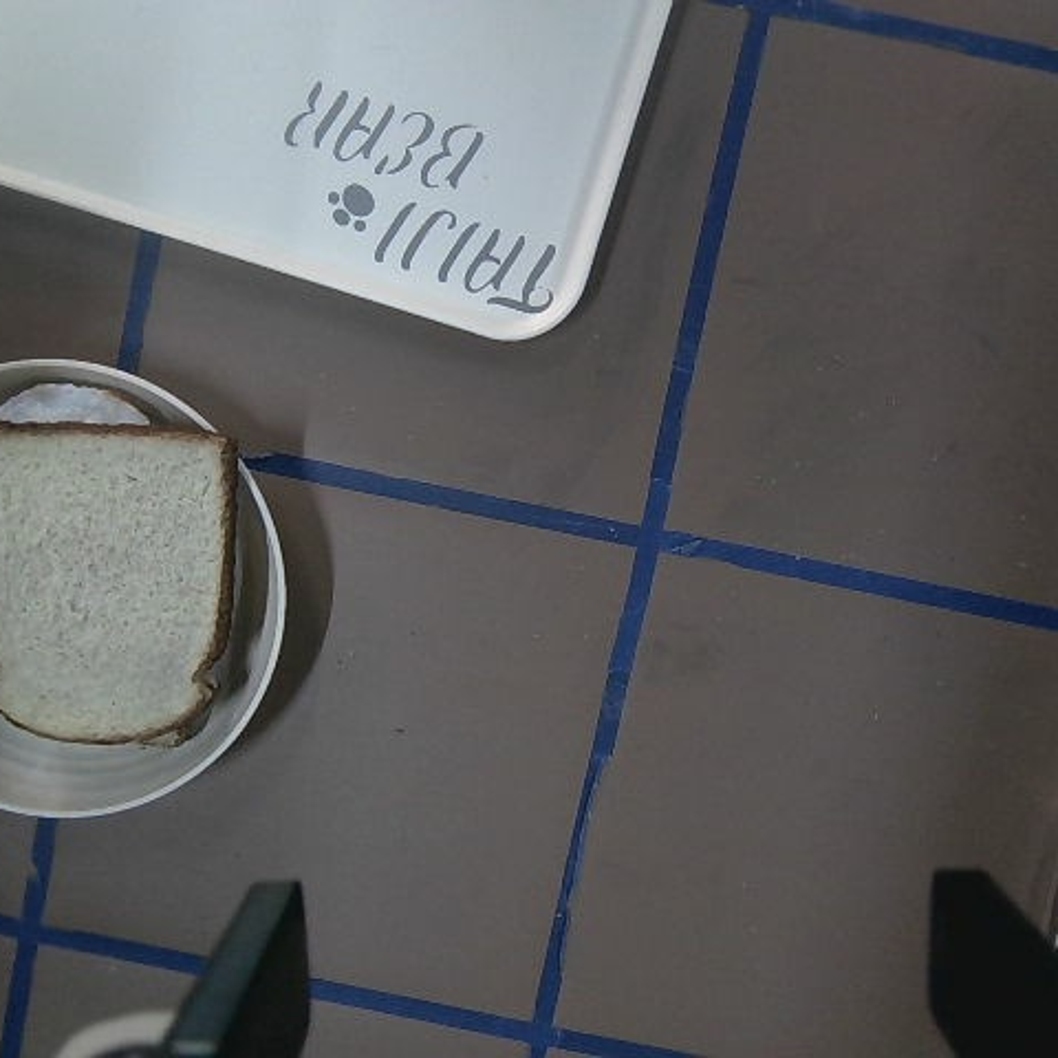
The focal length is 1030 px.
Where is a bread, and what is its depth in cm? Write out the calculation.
Position in the image: (98, 523)
Edge pixels: (93, 426), (93, 741)
Size in pixels = 741 - 426 = 315 px
True size ≈ 13.7 cm
Distance = focal length · true size / size in pixels = 1030 · 13.7 / 315 = 44.8 cm
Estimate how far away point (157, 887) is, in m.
0.479
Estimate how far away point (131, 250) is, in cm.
45.6
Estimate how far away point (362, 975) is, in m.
0.479
